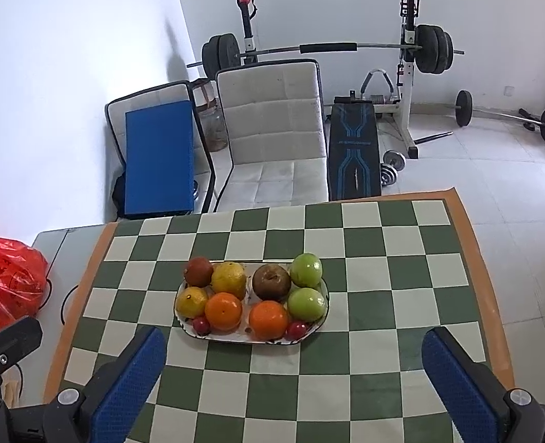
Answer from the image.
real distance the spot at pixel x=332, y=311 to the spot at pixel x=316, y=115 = 86.1 centimetres
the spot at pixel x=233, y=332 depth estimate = 50.6 centimetres
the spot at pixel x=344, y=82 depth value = 212.6 centimetres
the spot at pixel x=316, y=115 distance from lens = 116.5 centimetres
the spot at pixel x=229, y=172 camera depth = 137.8 centimetres
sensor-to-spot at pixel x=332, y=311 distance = 51.5 centimetres
